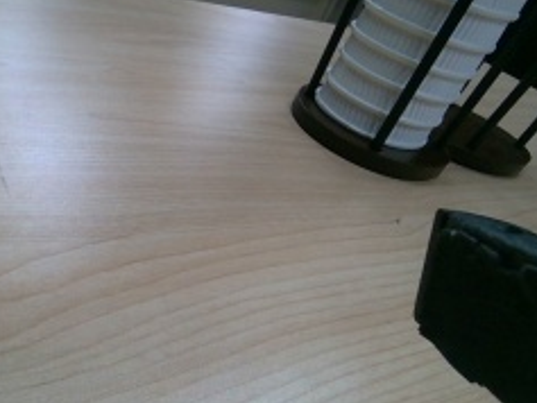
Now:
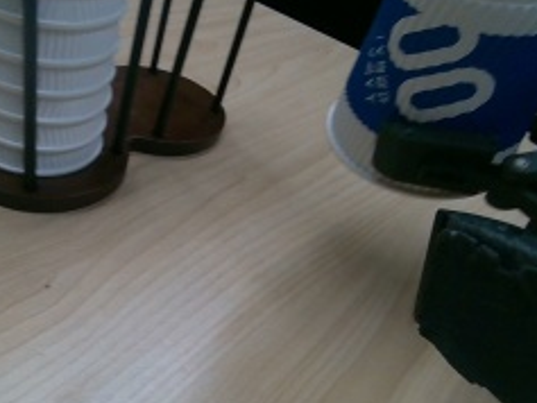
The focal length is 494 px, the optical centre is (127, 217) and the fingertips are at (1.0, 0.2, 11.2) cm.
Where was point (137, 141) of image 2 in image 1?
[453, 149]
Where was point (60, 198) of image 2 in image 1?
[399, 164]
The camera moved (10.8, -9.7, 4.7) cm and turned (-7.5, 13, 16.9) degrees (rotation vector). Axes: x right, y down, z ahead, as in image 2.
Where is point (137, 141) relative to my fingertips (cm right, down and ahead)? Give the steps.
In image 1: (453, 149)
Lens distortion: small
Without the rotation = (453, 149) rotated by (7.5, -13, -16.9) degrees = (282, 22)
Shift in x = 282 - 137 = 145 px
Pixels from centre = 282 - 127 = 155 px
Depth = (focal length * move right - pixels from centre * move ahead) / shift = (494 * 10.8 - 155 * 4.7) / 145 = (5335.2 - 728.5) / 145 = 4606.7 / 145 = 31.8 cm
Right of the camera = (x - centre x) * depth / focal length = (137 - 127) * 31.8 / 494 = 0.6 cm
Down from the camera = (y - centre y) * depth / focal length = (141 - 217) * 31.8 / 494 = -4.9 cm
From the fingertips = (right, down, depth) - fingertips = (0.6, -4.9, 31.8) - (1.0, 0.2, 11.2) = (-0.4, -5.1, 20.6) cm
Between the fingers? no
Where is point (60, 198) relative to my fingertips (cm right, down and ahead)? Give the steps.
In image 1: (399, 164)
Lens distortion: small
Without the rotation = (399, 164) rotated by (7.5, -13, -16.9) degrees = (241, 48)
Shift in x = 241 - 60 = 181 px
Pixels from centre = 241 - 127 = 114 px
Depth = (focal length * move right - pixels from centre * move ahead) / shift = (494 * 10.8 - 114 * 4.7) / 181 = (5335.2 - 535.8) / 181 = 4799.4 / 181 = 26.5 cm
Right of the camera = (x - centre x) * depth / focal length = (60 - 127) * 26.5 / 494 = -3.6 cm
Down from the camera = (y - centre y) * depth / focal length = (198 - 217) * 26.5 / 494 = -1.0 cm
From the fingertips = (right, down, depth) - fingertips = (-3.6, -1.0, 26.5) - (1.0, 0.2, 11.2) = (-4.6, -1.2, 15.3) cm
Between the fingers? no
